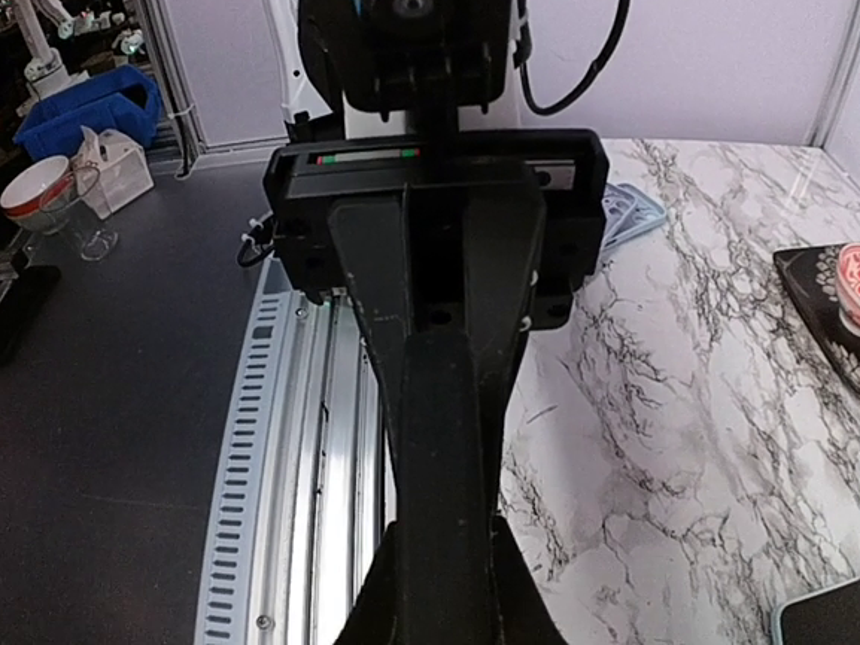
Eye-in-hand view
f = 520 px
> On which side, left or right, of the fingers is the phone near (805,618)?
A. right
B. left
A. right
> What is the remaining forward travel for the fingers to reach the phone near (805,618)?
A. 2.3cm
B. 5.1cm
C. 1.6cm
D. 3.4cm
B. 5.1cm
> How far is the phone near (805,618) displaced vertically from the end effector's aim, in the end effector frame?
A. up 22.5cm
B. down 22.5cm
B. down 22.5cm
